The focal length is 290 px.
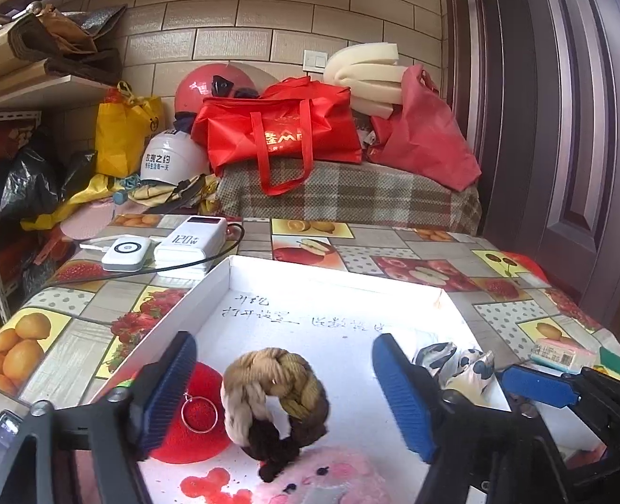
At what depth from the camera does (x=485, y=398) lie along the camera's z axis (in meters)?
0.17

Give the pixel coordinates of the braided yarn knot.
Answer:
(275, 399)

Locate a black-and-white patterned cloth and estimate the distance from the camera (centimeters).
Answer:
(459, 365), 17.4 centimeters

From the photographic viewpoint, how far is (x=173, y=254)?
0.32 metres

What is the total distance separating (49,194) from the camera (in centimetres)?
55.9

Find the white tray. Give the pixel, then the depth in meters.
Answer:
[211,287], 0.273 meters

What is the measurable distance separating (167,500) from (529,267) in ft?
3.17

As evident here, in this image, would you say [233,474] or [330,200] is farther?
[330,200]

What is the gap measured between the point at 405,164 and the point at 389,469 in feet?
2.36

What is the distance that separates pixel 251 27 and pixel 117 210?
2.517ft

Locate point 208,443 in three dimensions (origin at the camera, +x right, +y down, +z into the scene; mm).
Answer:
(-48, 95, 116)

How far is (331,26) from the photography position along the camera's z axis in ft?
2.73

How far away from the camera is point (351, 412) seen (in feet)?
0.60

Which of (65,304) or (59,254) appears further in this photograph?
(59,254)

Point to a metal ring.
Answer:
[191,422]

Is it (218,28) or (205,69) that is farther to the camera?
(218,28)

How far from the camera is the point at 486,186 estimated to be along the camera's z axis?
2.513 feet

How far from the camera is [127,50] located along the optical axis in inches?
28.49

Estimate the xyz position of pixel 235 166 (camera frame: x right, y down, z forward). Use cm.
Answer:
(-17.3, -20.5, 65.9)

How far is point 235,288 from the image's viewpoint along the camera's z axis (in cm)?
32.0

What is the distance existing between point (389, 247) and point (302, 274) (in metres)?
0.28
